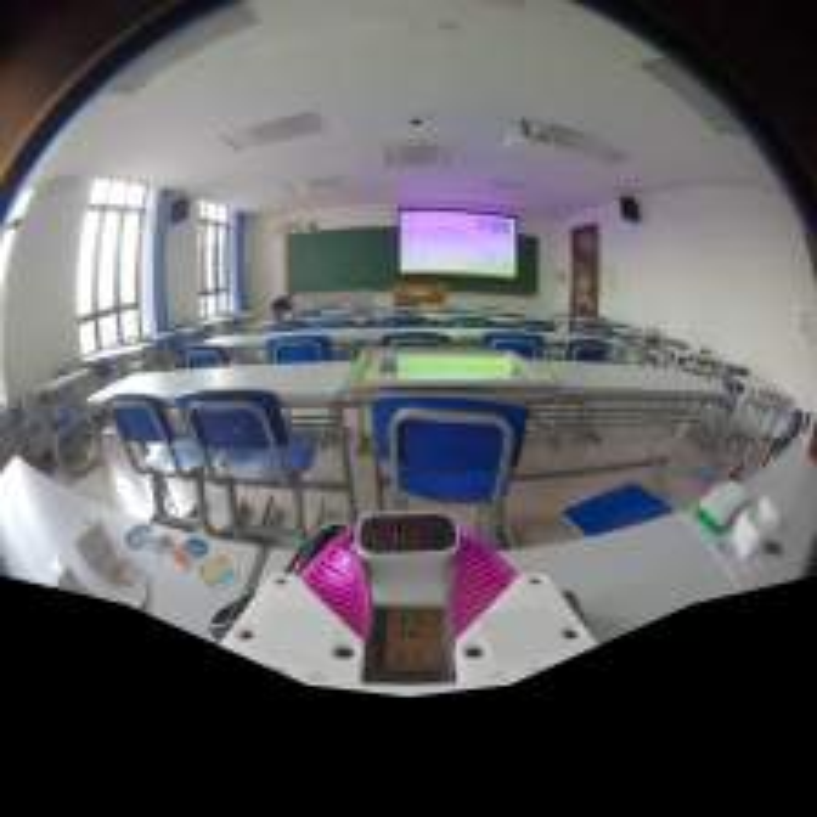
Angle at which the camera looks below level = 22°
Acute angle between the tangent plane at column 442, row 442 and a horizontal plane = 80°
